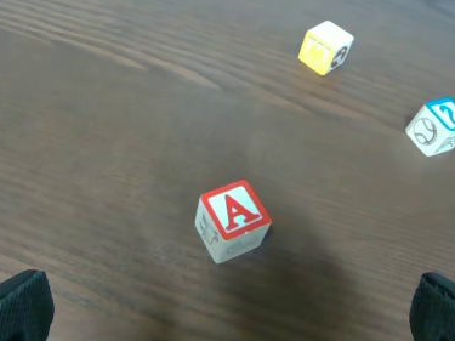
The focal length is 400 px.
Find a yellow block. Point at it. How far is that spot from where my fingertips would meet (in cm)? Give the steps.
Where the fingertips would meet: at (224, 293), depth ≈ 9.5 cm
Yellow block: at (316, 55), depth ≈ 33.6 cm
Ahead = object depth - fingertip depth = 33.6 - 9.5 = 24.1 cm
Right of the fingertips ≈ 7.6 cm
Down from the fingertips ≈ -11.8 cm
Total distance = sqrt(ahead^2 + right^2 + down^2) = sqrt(24.1^2 + 7.6^2 + (-11.8)^2) = 27.9 cm
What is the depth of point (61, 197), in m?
0.230
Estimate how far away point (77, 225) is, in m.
0.221
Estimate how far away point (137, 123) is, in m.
0.274
